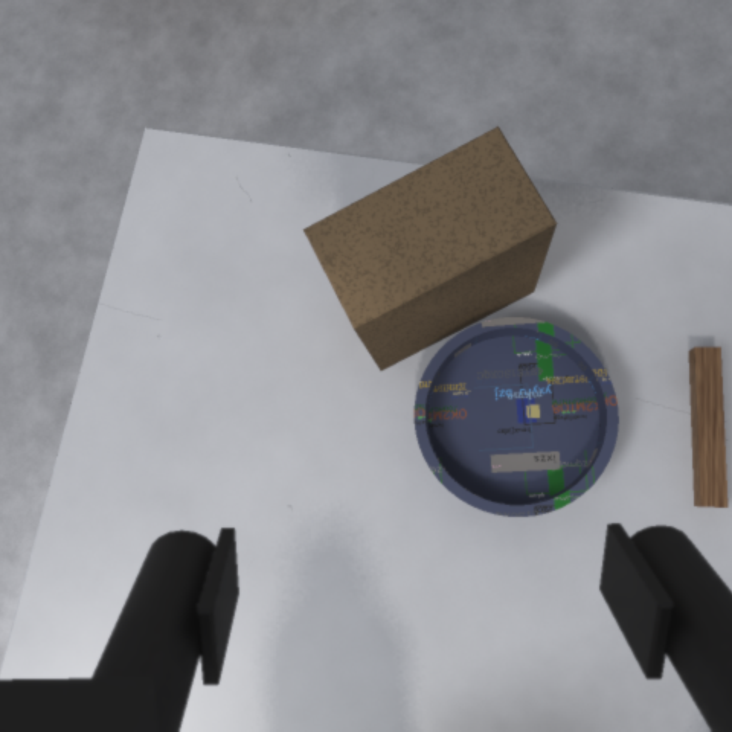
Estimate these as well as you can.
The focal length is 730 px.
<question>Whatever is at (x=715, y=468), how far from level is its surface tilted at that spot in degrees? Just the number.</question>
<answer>0</answer>
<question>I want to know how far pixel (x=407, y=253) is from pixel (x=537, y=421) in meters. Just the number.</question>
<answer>0.109</answer>
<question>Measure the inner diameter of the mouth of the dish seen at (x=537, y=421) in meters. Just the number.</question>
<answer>0.075</answer>
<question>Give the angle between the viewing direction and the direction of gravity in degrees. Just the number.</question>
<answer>13</answer>
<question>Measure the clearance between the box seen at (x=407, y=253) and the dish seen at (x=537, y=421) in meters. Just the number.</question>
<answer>0.004</answer>
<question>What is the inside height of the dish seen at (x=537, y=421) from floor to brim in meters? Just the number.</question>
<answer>0.014</answer>
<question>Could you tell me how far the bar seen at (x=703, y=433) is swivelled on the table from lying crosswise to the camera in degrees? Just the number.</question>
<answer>88</answer>
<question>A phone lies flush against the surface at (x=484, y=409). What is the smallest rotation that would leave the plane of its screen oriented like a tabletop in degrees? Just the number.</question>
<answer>0</answer>
